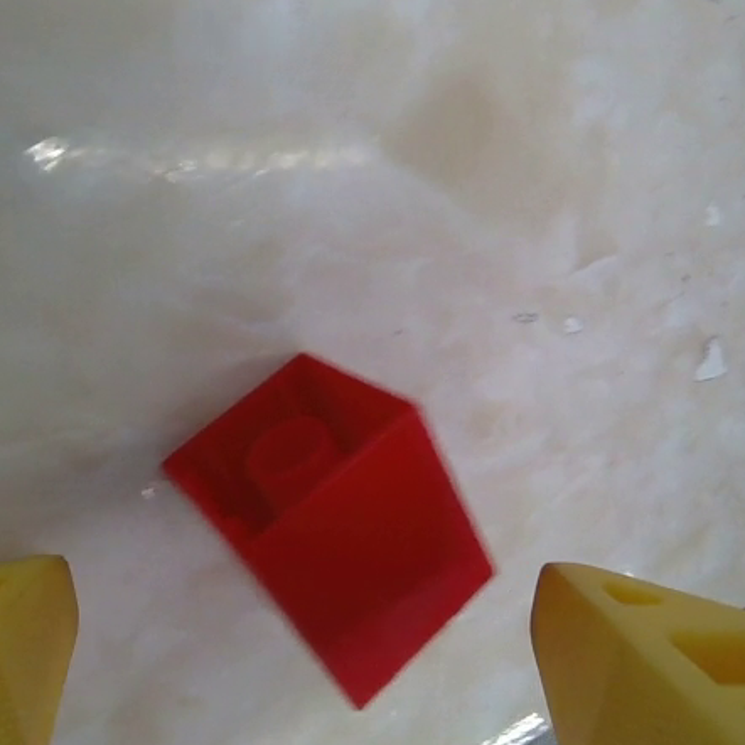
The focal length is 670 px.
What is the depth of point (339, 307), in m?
0.119
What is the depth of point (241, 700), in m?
0.129
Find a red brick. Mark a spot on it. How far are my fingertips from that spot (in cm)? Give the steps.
Where the fingertips would meet: pixel (304, 593), depth ≈ 9.4 cm
Red brick: pixel (336, 523), depth ≈ 8.9 cm
Forward = object depth − fingertip depth = 8.9 − 9.4 = -0.5 cm
Right of the fingertips ≈ 0.4 cm
Down from the fingertips ≈ -1.1 cm
Straight-line distance = √(forward² + right² + down²) = √((-0.5)² + 0.4² + (-1.1)²) = 1.3 cm
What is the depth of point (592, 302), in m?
0.153
